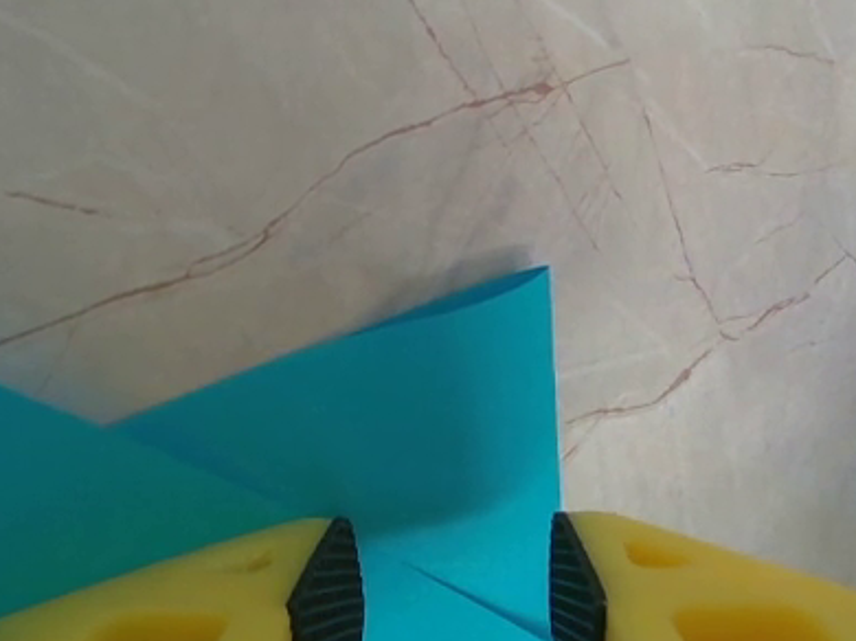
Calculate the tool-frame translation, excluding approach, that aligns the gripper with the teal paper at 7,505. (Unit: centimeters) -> left by 3.6 centimetres / up by 2.2 centimetres
